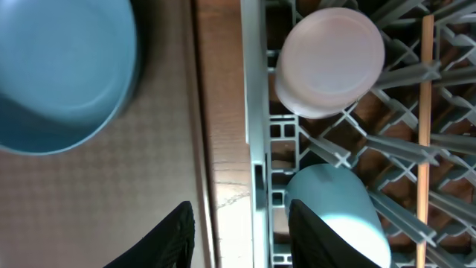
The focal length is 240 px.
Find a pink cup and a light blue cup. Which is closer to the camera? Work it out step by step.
Pink cup: pixel (332, 63), depth ≈ 13.9 cm
Light blue cup: pixel (338, 208), depth ≈ 16.3 cm
Comparison: 13.9 < 16.3
Closer to the camera: pink cup
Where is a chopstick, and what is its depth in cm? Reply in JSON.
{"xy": [426, 112], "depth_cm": 20.9}
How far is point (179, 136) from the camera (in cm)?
25.7
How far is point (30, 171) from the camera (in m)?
0.28
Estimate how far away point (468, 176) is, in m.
0.22
